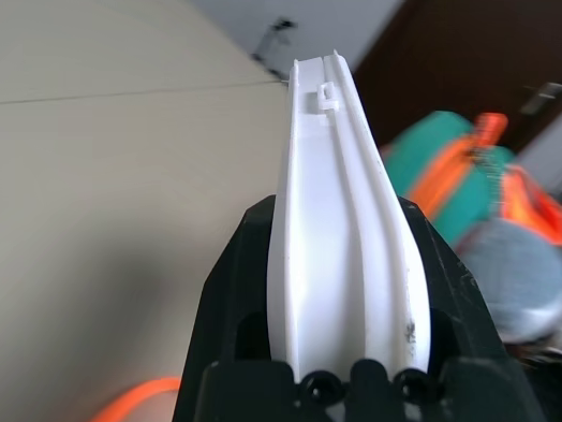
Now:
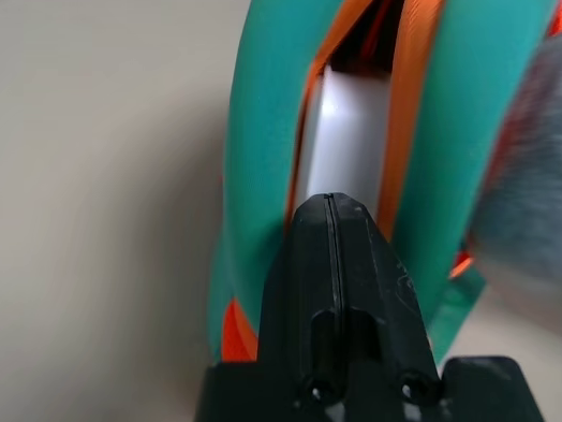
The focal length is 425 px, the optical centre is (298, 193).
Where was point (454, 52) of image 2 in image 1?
[464, 198]
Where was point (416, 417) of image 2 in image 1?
on the gripper
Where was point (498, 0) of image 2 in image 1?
[484, 186]
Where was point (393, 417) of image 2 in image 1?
on the gripper
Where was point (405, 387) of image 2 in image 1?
on the gripper
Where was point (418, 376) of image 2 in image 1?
on the gripper
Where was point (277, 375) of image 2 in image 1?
on the gripper
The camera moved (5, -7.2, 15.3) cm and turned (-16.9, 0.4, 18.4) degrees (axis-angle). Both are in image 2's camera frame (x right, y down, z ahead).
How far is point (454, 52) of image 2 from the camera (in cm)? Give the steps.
Match in image 1: (464, 198)
Lens distortion: small
With the camera's turn undone = (464, 198) rotated by (16.9, -0.4, -18.4) degrees = (442, 15)
Parallax in y = 15 − 52 = -37 px
Pixels from centre = 15 − 193 = -178 px
Depth = (focal length × move down − pixels from centre × move ahead) / parallax = (425 × (-7.2) − (-178) × 15.3) / (-37) = (-3060 − (-2723.4)) / (-37) = -336.6 / (-37) = 9.1 cm
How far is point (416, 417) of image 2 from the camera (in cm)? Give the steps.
Match in image 1: it moves with the camera, so can't triangulate
Depth ≈ 5.5 cm
